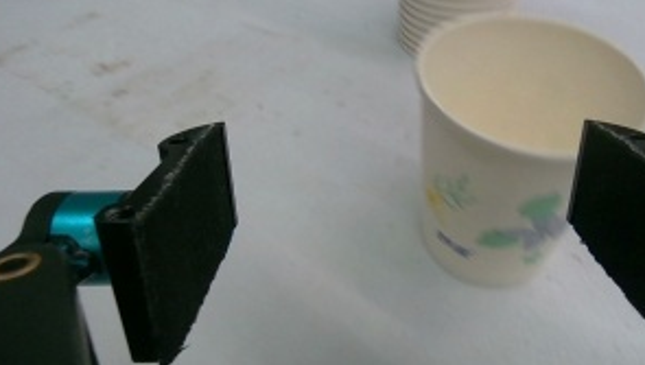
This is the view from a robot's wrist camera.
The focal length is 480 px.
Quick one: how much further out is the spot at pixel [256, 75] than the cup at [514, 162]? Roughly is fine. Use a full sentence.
The additional distance from the camera to the spot at pixel [256, 75], beyond the cup at [514, 162], is 16 cm.
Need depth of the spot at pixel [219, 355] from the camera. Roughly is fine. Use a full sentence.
The camera is separated from the spot at pixel [219, 355] by 17 cm.
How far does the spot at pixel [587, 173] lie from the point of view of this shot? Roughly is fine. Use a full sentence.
The range from the camera to the spot at pixel [587, 173] is 10 cm.
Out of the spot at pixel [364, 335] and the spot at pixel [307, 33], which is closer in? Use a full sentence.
Comparing the spot at pixel [364, 335] and the spot at pixel [307, 33], the smaller distance from the camera belongs to the spot at pixel [364, 335].
